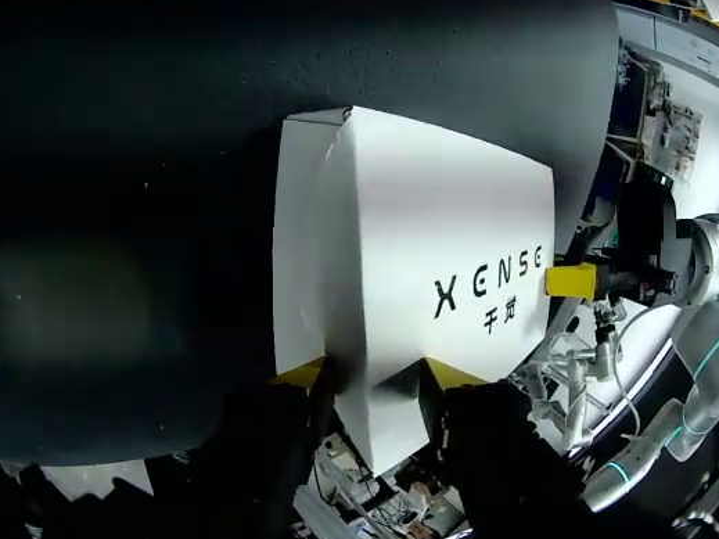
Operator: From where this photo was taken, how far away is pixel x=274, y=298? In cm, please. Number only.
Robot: 13.2
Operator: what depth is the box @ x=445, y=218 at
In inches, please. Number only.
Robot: 3.9
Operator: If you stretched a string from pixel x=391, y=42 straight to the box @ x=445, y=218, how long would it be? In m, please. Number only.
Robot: 0.087
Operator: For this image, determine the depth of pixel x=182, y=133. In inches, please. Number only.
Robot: 3.2
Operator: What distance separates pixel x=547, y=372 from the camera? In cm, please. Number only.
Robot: 161.9
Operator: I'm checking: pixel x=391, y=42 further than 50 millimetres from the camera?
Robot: yes
